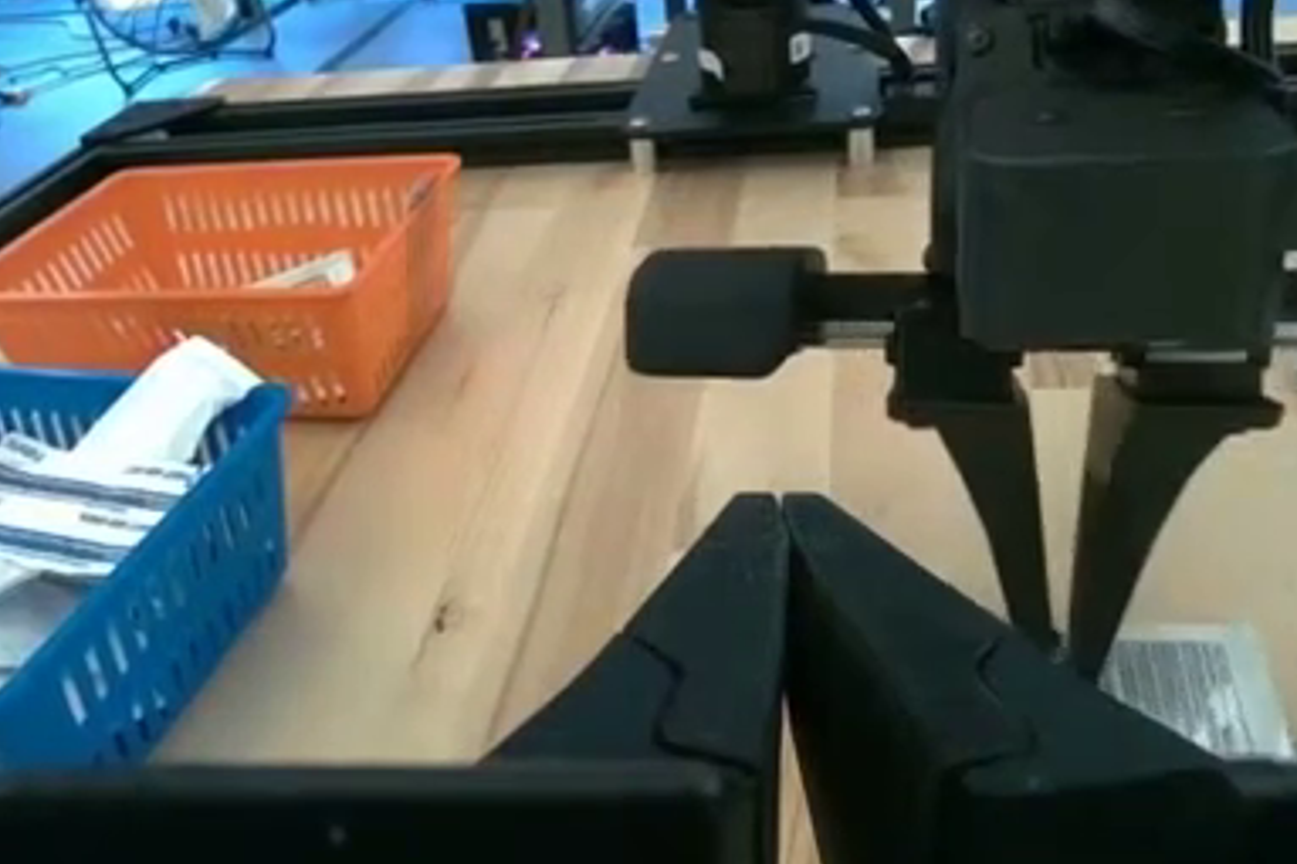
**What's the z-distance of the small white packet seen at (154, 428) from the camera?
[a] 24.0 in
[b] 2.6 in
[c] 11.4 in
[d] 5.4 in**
[c] 11.4 in

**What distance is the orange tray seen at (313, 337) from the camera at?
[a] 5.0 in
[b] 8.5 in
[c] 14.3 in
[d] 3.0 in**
[c] 14.3 in

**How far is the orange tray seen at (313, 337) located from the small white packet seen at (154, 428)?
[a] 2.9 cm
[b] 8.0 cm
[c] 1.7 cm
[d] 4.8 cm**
[b] 8.0 cm

